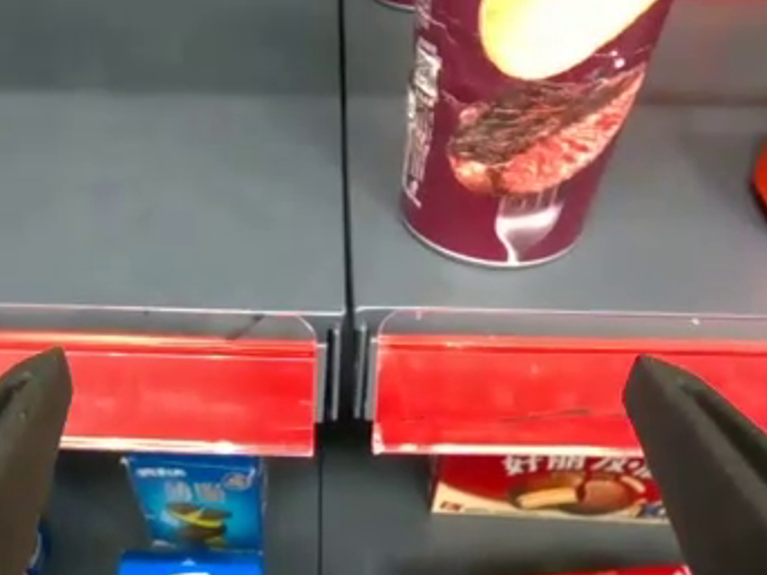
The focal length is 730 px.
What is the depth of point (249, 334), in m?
0.232
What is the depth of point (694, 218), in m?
0.259
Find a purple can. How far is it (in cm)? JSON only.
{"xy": [531, 61], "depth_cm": 19.2}
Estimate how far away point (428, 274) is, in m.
0.243
